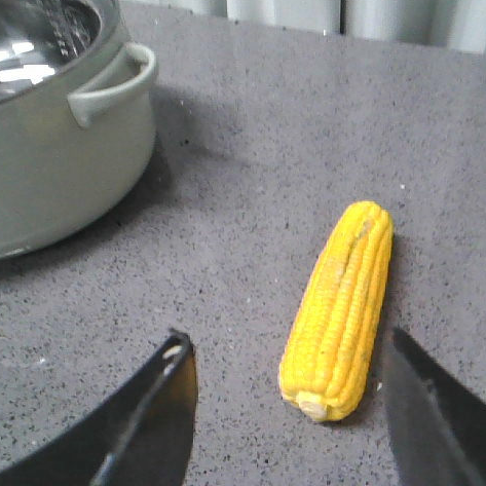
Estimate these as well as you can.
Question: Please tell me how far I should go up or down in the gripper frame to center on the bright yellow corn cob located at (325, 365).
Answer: Down by 9.0 cm.

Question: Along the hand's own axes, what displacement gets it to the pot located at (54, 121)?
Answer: Left by 14.1 cm, up by 2.3 cm, forward by 22.2 cm.

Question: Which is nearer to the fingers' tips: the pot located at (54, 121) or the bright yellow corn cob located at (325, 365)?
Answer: The bright yellow corn cob.

